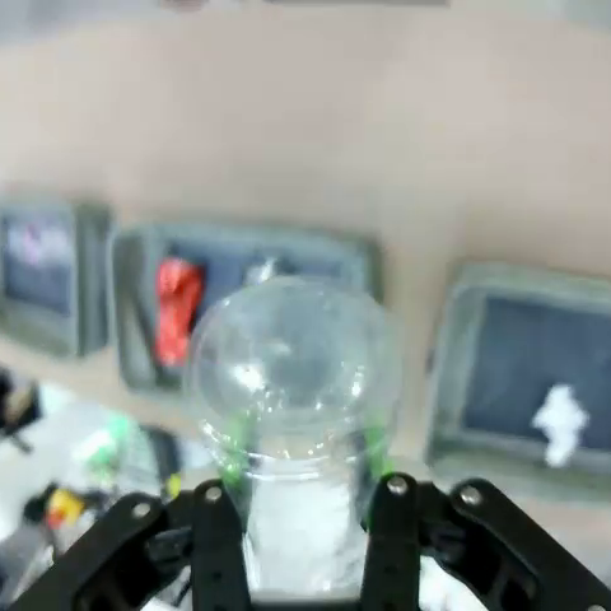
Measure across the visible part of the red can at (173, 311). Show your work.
True size: about 4.6 cm
Edge pixels: (158, 311), (196, 312)
Size in pixels = sqrt((196 - 158)^2 + (312 - 311)^2) = 38 px
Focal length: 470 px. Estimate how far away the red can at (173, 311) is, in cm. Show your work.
Depth = focal length * true size / size in pixels = 470 * 4.6 / 38 = 56.9 cm
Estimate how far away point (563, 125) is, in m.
0.380
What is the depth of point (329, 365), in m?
0.107
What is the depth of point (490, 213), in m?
0.433
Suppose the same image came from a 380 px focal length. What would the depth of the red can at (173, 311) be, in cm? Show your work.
Depth = focal length * true size / size in pixels = 380 * 4.6 / 38 = 46.0 cm
